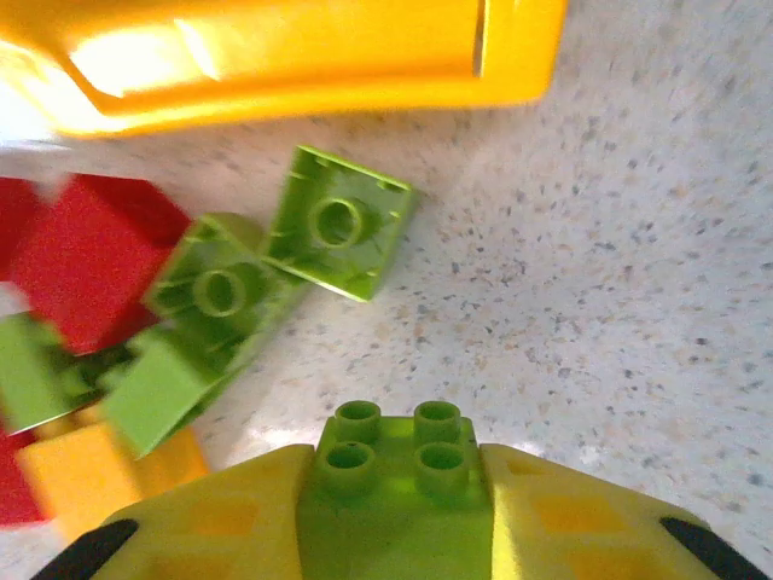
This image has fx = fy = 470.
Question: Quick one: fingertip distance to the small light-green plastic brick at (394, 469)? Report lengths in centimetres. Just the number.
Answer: 1.1

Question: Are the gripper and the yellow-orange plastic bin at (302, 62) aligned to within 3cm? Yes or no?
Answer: no

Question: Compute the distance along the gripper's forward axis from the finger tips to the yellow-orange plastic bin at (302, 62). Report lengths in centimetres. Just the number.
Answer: 4.3

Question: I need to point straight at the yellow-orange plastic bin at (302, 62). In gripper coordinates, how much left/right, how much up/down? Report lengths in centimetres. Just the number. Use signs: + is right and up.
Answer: [-2.0, 7.2]

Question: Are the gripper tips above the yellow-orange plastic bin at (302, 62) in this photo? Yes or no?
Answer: no

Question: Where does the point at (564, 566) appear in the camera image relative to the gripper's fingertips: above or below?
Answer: below

